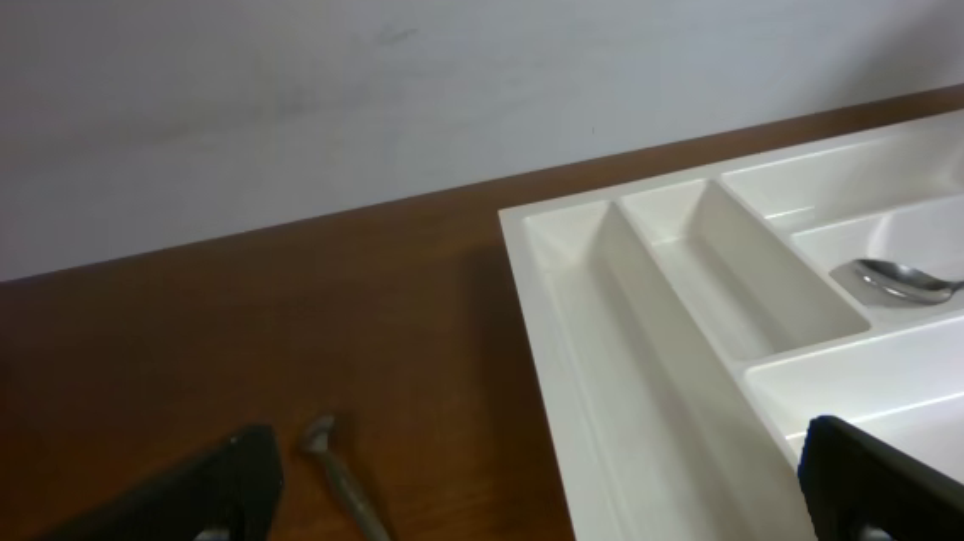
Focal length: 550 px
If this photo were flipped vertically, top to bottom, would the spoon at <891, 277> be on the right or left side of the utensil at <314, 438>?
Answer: Right.
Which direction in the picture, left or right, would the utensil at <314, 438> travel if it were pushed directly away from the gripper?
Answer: Left.
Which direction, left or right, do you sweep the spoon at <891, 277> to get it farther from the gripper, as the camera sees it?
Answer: Right.
